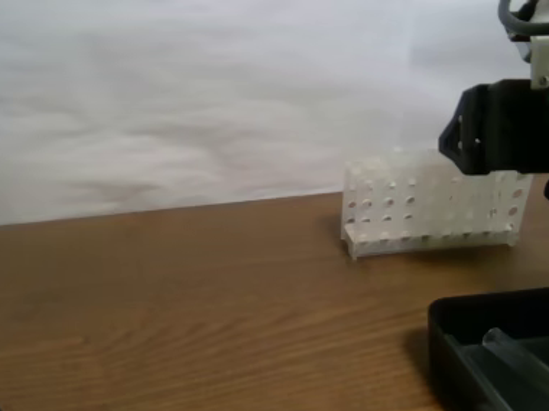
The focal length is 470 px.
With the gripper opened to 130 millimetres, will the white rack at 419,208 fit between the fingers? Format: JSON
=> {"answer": true}
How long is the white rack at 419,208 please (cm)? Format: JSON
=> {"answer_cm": 18.1}
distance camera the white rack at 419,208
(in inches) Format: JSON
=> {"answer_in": 18.3}
